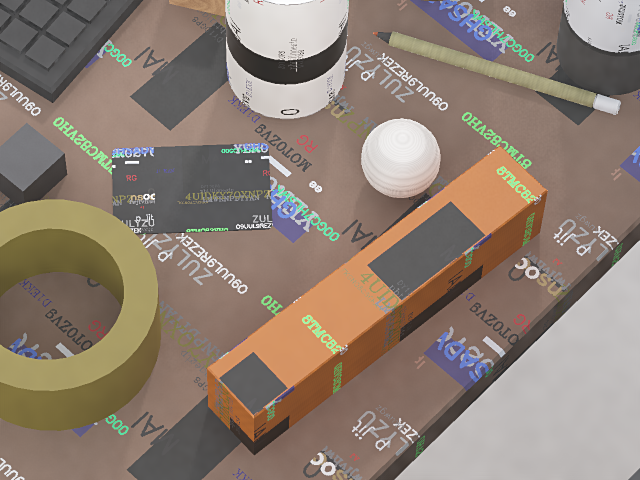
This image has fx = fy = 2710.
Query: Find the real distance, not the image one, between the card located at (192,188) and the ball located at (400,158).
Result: 0.12 metres
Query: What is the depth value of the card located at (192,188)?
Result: 1.48 metres
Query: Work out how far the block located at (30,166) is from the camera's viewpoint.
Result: 1.46 metres
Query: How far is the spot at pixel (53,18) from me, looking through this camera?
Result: 1.51 metres
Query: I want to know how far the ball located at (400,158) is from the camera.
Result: 1.44 metres
